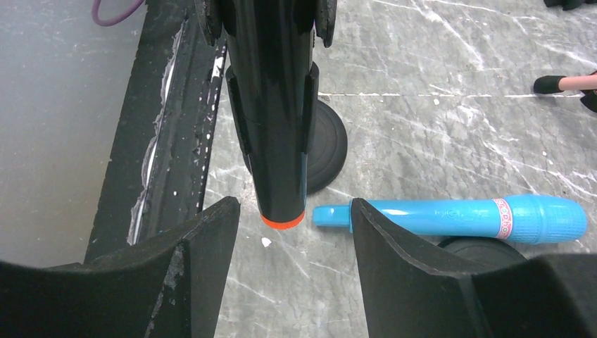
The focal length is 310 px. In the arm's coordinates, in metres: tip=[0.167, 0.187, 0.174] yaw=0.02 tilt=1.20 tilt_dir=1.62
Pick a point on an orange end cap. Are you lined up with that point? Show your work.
Orange end cap: at (284, 225)
Where the gripper would land if lowered vertically: (302, 223)
Gap right in the image ≈ -0.011 m
Gap up in the image ≈ -0.002 m
Image right, in the arm's axes = (cos(yaw), sin(yaw)) = (cos(0.02), sin(0.02)) = (1.000, 0.020)
Image up, in the arm's axes = (-sin(yaw), cos(yaw)) = (-0.020, 1.000)
Move = gap right × image right + gap up × image up = -0.011 × (1.000, 0.020) + (-0.002) × (-0.020, 1.000) = (-0.011, -0.002) m
New position = tip + move = (0.167, 0.187) + (-0.011, -0.002) = (0.156, 0.185) m
Distance to move = √((-0.011)² + (-0.002)²) = 0.011 m
Lined up (within 0.02 m)? 0.011 < 0.02, so yes
